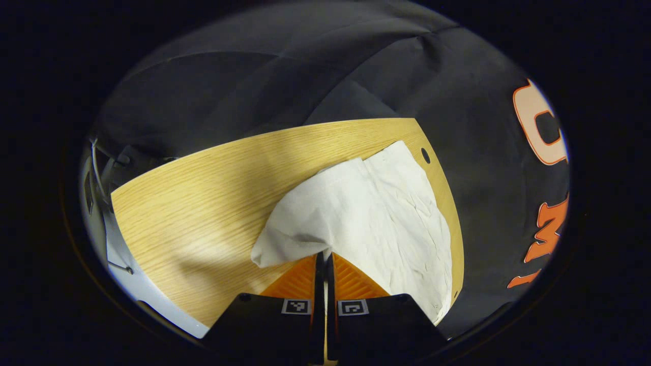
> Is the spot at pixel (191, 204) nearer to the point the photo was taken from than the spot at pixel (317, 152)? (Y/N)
Y.
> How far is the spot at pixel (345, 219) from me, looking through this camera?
17.9 centimeters.
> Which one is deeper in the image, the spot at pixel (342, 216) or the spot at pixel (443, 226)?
The spot at pixel (443, 226).
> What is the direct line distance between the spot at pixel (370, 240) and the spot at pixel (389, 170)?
15.0 centimeters.
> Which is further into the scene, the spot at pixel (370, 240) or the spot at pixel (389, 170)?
The spot at pixel (389, 170).
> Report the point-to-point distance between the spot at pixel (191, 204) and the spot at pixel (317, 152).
16.2 centimeters.
